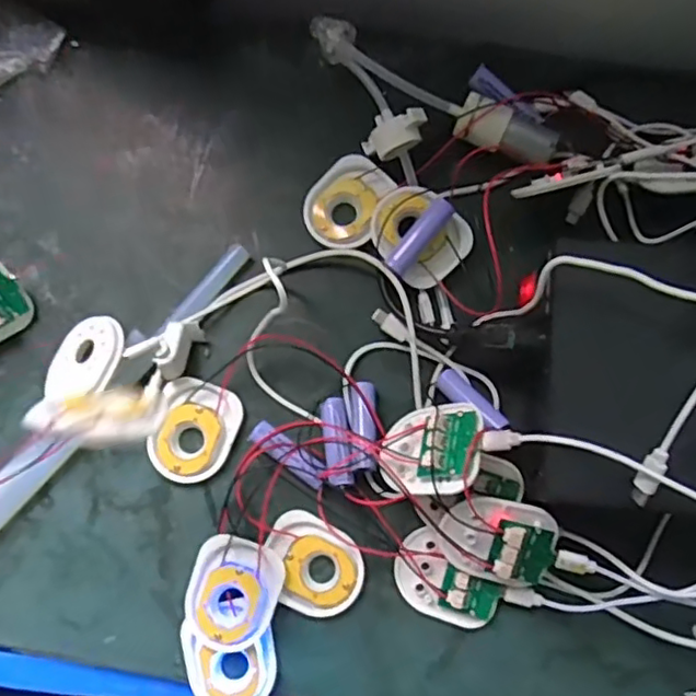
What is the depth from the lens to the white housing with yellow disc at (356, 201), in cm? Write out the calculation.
Opposite edges: (379, 167), (316, 241)
Actual size across the line of sight ~ 5.9 cm
Apparent size = sqrt((379 - 316)**2 + (241 - 167)**2) = 97 px
Focal length ~ 660 px
Distance = focal length * actual size / apparent size = 660 * 5.9 / 97 = 40.1 cm
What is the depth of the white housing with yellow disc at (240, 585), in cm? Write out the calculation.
Opposite edges: (249, 540), (214, 648)
Actual size across the line of sight ~ 6.3 cm
Apparent size = sqrt((249 - 214)**2 + (648 - 540)**2) = 114 px
Distance = focal length * actual size / apparent size = 660 * 6.3 / 114 = 36.5 cm
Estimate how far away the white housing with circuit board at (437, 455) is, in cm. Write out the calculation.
Opposite edges: (377, 454), (480, 453)
Actual size across the line of sight ~ 5.2 cm
Apparent size = sqrt((480 - 377)**2 + (454 - 453)**2) = 103 px
Distance = focal length * actual size / apparent size = 660 * 5.2 / 103 = 33.3 cm
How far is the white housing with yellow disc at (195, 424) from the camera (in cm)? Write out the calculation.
Opposite edges: (211, 383), (174, 483)
Actual size across the line of sight ~ 6.2 cm
Apparent size = sqrt((211 - 174)**2 + (483 - 383)**2) = 107 px
Distance = focal length * actual size / apparent size = 660 * 6.2 / 107 = 38.2 cm
